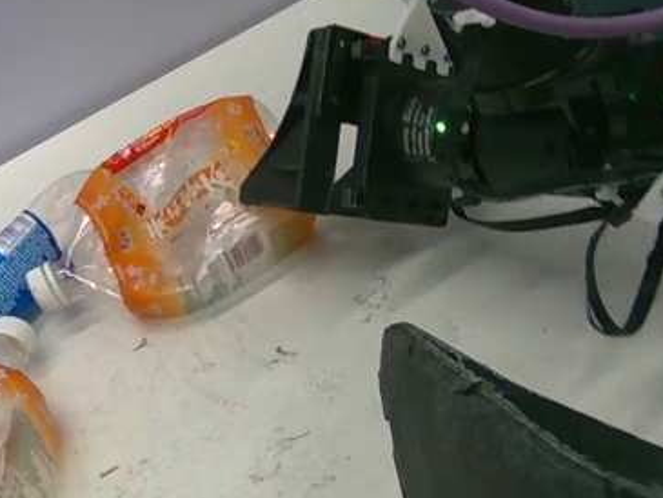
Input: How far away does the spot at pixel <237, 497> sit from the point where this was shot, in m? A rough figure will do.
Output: About 0.42 m from the camera.
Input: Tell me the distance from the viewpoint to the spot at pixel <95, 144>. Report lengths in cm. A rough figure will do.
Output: Roughly 67 cm.
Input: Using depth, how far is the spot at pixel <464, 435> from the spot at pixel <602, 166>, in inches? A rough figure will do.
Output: ~11 in
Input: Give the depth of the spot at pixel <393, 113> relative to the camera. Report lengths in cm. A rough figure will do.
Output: Roughly 41 cm.
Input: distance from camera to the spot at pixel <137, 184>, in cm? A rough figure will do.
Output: I'd say 53 cm.
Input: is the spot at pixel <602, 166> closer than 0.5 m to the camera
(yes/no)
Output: yes
